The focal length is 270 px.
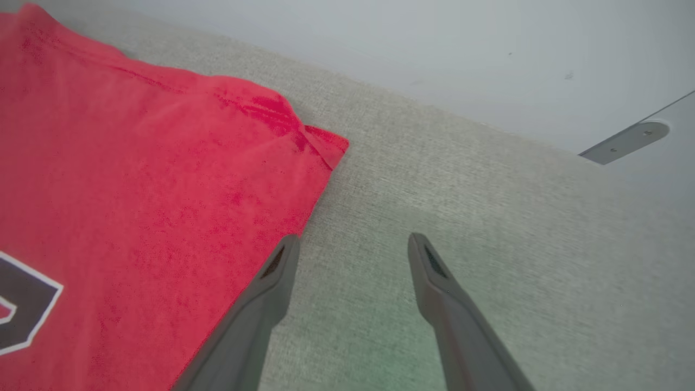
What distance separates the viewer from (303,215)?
6.89 inches

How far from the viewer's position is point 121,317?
0.15m

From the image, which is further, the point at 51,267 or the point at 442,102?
the point at 442,102

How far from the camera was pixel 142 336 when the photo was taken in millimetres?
145

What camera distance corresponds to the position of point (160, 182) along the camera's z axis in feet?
0.57

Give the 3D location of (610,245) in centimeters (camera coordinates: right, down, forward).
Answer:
(19.6, 3.8, 19.1)

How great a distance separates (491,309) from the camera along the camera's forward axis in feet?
0.55

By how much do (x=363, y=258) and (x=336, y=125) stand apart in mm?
99

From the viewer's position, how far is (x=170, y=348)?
14.4 centimetres

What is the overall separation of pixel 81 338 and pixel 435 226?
0.22 meters

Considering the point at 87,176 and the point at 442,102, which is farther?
the point at 442,102

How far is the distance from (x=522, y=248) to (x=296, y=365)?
16.4cm

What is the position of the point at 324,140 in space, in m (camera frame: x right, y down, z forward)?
(-0.016, -0.038, 0.194)

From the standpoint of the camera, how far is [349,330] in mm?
157

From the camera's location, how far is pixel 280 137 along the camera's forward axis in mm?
194

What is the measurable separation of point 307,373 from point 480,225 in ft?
0.47
